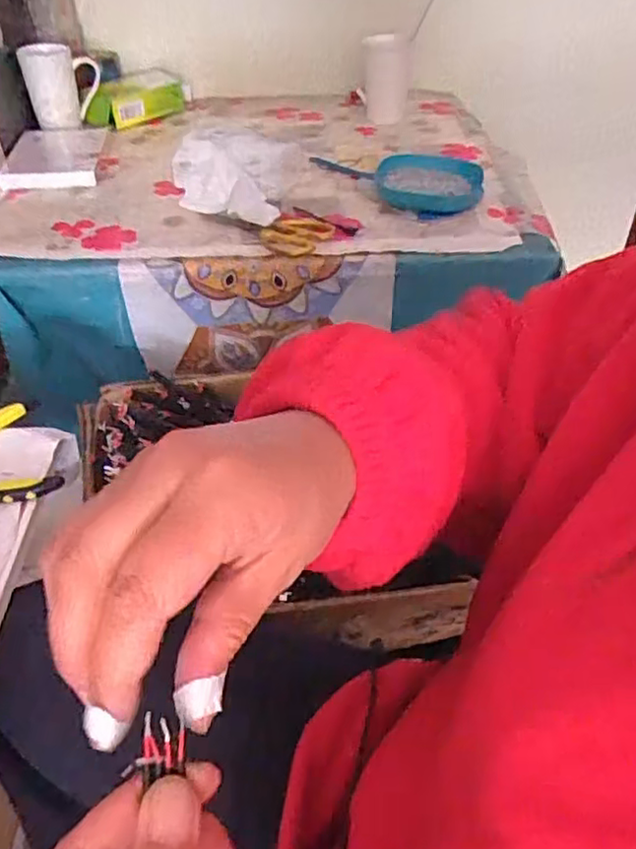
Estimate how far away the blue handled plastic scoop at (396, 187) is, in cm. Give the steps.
Edges: (316, 166), (482, 167)
Real size ≈ 21.7 cm
Size in pixels = √((482 − 316)² + (167 − 166)²) = 166 px
Focal length ≈ 660 px
Distance from the camera = focal length × real size / size in pixels = 660 × 21.7 / 166 = 86.3 cm
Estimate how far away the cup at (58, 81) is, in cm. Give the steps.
Edges: (57, 42), (57, 130)
Real size ≈ 13.9 cm
Size in pixels = 130 − 42 = 88 px
Distance from the camera = focal length × real size / size in pixels = 660 × 13.9 / 88 = 104.2 cm
